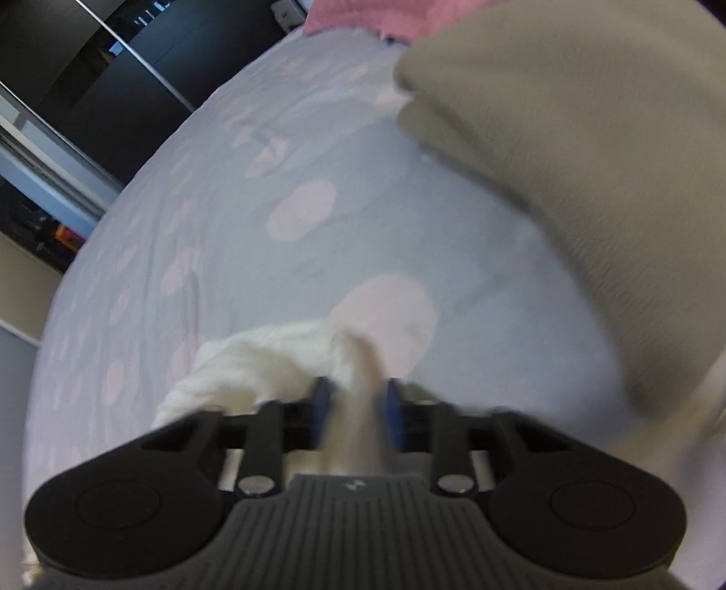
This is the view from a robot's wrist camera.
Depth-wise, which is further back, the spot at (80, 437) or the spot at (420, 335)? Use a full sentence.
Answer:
Comparing how far the spot at (80, 437) and the spot at (420, 335) are from the camera, the farther is the spot at (80, 437).
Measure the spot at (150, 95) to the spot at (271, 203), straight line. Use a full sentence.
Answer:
Measured in 3D, the distance from the spot at (150, 95) to the spot at (271, 203) is 199.8 cm.
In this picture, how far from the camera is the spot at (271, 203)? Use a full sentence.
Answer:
The image puts the spot at (271, 203) at a depth of 34.9 cm.
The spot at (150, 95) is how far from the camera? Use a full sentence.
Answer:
The estimated depth of the spot at (150, 95) from the camera is 148.6 cm.
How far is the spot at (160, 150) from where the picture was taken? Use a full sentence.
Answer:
The spot at (160, 150) has a depth from the camera of 97.4 cm.
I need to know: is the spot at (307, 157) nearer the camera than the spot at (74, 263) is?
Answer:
yes
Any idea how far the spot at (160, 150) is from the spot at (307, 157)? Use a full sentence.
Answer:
The spot at (307, 157) lies at a distance from the spot at (160, 150) of about 95.6 cm.
